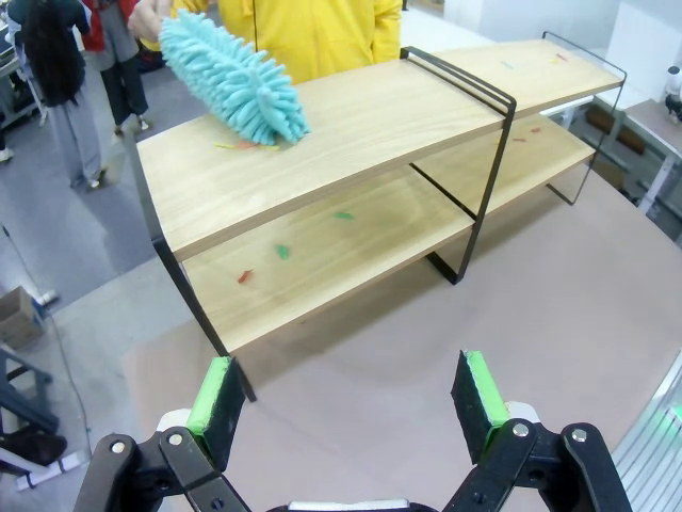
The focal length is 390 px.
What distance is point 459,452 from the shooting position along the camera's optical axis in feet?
1.629

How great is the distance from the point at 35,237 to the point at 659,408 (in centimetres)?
309.6

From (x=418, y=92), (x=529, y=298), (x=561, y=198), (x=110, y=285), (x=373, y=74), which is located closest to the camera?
(x=418, y=92)

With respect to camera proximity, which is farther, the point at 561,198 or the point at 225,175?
the point at 561,198

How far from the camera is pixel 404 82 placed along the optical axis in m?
0.461

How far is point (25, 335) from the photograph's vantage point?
147.6 cm

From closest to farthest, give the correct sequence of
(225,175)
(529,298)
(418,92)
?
(225,175), (418,92), (529,298)

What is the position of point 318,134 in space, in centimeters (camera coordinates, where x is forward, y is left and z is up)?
(38.5, 2.3, 13.1)

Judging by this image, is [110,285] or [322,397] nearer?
[322,397]

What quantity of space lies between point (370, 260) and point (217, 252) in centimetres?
21.4

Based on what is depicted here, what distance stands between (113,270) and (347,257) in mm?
1757

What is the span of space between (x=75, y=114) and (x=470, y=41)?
226.3 centimetres

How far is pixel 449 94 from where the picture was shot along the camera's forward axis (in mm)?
442

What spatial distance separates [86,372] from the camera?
1441mm

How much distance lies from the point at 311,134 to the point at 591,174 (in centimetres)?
87.3

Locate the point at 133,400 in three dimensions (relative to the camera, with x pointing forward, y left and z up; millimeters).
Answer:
(549, 343, -230)

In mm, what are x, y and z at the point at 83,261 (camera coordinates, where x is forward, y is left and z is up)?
(1839, 1445, -1)

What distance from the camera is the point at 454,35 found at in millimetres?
1545

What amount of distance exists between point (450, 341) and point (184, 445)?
57.6cm

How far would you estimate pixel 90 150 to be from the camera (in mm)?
2082

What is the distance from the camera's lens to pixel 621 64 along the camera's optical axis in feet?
4.968

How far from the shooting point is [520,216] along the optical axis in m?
0.783

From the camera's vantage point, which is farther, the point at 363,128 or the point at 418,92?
the point at 418,92
